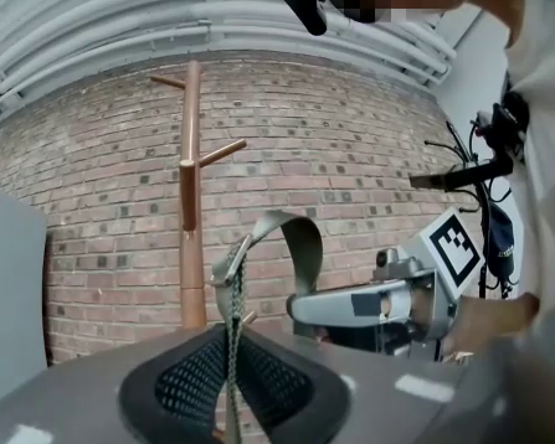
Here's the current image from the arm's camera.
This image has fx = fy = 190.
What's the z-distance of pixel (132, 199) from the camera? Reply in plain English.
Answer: Roughly 0.523 metres.
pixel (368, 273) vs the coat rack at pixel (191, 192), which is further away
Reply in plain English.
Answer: Pixel (368, 273) is deeper.
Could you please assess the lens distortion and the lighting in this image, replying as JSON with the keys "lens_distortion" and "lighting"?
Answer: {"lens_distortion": "strong wide-angle curvature", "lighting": "bright indoor light"}
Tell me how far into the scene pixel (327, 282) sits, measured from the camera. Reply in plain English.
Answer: Estimated at 0.606 metres.
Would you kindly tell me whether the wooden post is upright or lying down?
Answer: Upright
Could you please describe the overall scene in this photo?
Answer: The view looks past a gripper's dark, perforated fingers toward a wooden stand with pegs in front of a brick wall. A greenish-grey strap hangs near the fingers, and a second gripper device with a black-and-white square marker is on the right, by a person's arm. White pipes run along the top of the room.
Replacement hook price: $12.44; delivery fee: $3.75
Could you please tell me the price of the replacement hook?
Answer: $12.44
